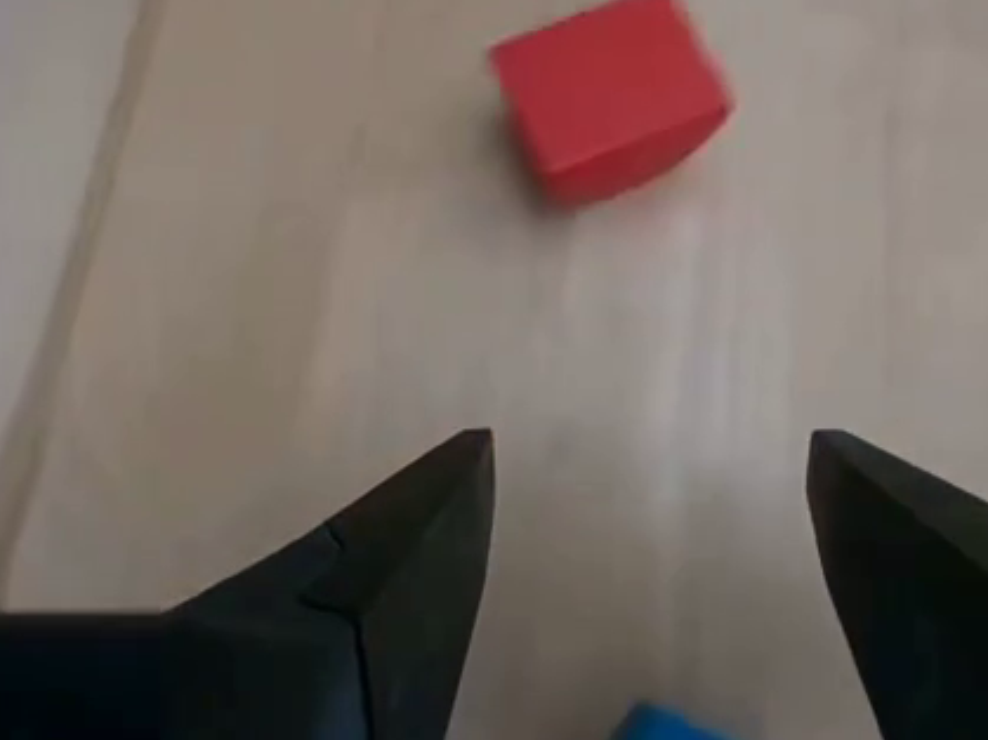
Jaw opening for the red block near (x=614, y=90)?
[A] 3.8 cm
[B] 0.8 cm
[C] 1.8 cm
A
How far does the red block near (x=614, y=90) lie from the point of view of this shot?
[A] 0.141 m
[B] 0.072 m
A
